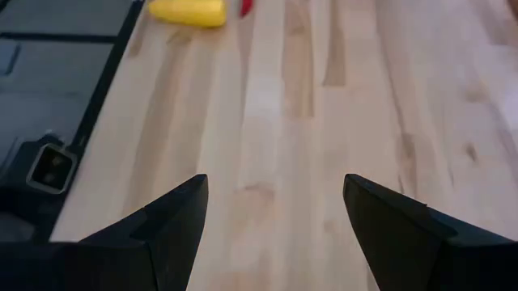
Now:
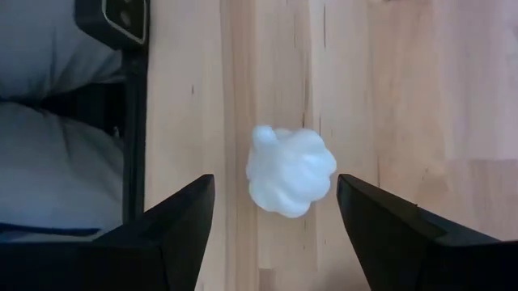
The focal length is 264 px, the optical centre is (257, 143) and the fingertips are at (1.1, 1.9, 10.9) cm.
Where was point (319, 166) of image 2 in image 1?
out of view
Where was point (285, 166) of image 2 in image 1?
out of view
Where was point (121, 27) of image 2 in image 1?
[43, 184]
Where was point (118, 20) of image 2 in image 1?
[41, 180]
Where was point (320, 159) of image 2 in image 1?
out of view
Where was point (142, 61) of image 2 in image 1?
[55, 207]
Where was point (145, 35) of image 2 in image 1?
[67, 183]
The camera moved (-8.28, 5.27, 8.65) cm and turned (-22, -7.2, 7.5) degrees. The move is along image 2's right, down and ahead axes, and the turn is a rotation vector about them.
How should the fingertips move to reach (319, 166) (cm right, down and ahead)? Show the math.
Same point in image 1: out of view, so can't triangulate
Depth ~ 16.1 cm
Right of the camera = (x - centre x) * depth / focal length = (319 - 257) * 16.1 / 264 = 3.8 cm
Down from the camera = (y - centre y) * depth / focal length = (166 - 143) * 16.1 / 264 = 1.4 cm
Offset = (right, down, depth) - fingertips = (3.8, 1.4, 16.1) - (1.1, 1.9, 10.9) = (2.7, -0.5, 5.2) cm
Between the fingers? no
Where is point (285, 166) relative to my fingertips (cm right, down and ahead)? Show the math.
Same point in image 1: out of view, so can't triangulate
Depth ~ 15.0 cm
Right of the camera = (x - centre x) * depth / focal length = (285 - 257) * 15.0 / 264 = 1.6 cm
Down from the camera = (y - centre y) * depth / focal length = (166 - 143) * 15.0 / 264 = 1.3 cm
Offset = (right, down, depth) - fingertips = (1.6, 1.3, 15.0) - (1.1, 1.9, 10.9) = (0.5, -0.6, 4.1) cm
Between the fingers? no
